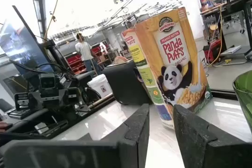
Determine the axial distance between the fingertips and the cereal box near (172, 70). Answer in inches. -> That'd be 9.9 in.
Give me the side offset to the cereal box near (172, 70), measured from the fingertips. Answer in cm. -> Approximately 4.5 cm to the right.
